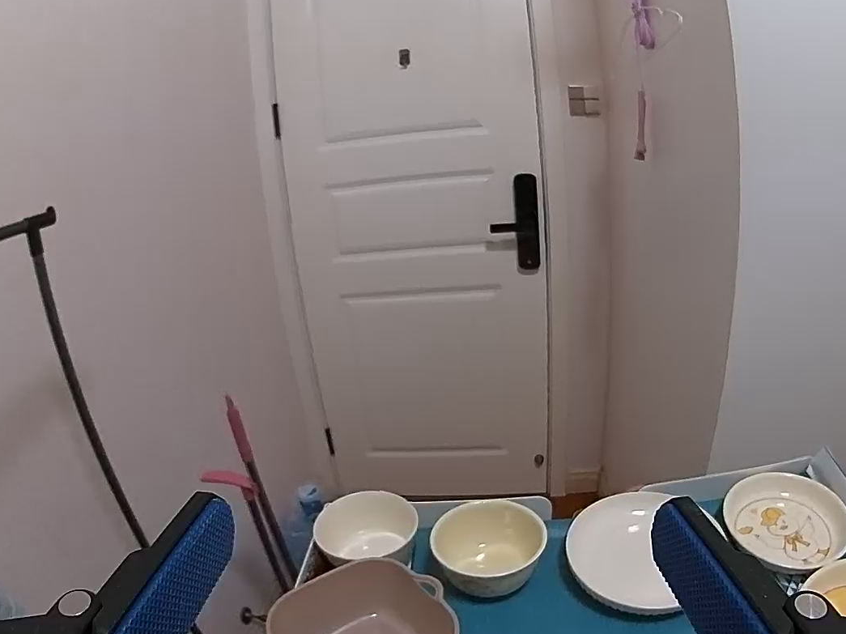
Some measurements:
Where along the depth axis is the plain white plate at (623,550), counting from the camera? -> 47.5 centimeters
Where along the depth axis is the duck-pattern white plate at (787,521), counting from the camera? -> 45.8 centimeters
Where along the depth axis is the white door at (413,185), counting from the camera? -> 125.8 centimeters
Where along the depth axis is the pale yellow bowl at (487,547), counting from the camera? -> 48.7 centimeters
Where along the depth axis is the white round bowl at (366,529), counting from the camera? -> 51.2 centimeters
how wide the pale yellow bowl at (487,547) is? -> 11.2 centimeters
